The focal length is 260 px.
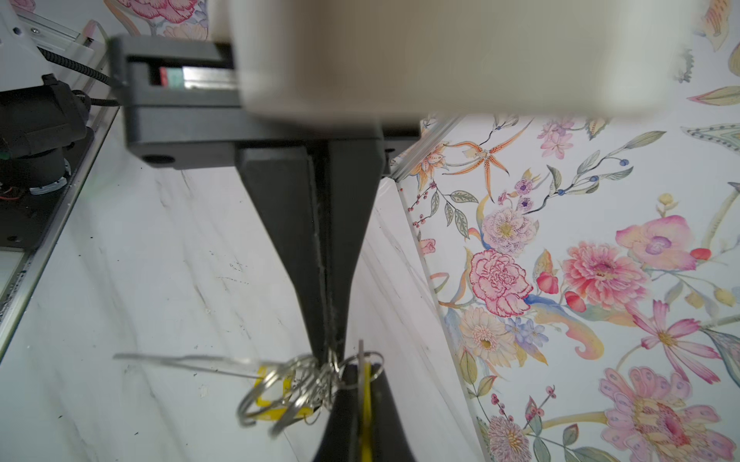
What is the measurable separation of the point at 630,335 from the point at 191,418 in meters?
0.677

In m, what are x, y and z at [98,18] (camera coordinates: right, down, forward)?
(-0.483, -0.345, 0.475)

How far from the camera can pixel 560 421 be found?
49.4 cm

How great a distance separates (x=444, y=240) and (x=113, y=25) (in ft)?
2.832

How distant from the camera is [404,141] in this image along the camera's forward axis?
98 mm

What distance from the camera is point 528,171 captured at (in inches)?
24.11

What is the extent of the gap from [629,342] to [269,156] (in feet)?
2.114

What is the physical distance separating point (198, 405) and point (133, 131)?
0.375 m

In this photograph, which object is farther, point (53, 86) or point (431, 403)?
point (431, 403)

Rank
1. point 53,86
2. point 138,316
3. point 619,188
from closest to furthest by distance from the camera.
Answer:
point 53,86 < point 138,316 < point 619,188

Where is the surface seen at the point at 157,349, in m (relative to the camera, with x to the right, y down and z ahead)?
(-0.253, 0.153, 0.322)

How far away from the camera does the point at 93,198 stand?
14.26 inches

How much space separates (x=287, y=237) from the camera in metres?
0.081

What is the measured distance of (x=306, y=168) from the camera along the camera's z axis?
7.8 centimetres

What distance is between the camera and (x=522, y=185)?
619 mm

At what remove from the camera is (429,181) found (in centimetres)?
84.5

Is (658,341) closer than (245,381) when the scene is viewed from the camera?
No

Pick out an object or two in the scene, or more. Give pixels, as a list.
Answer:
- small rings (317, 375)
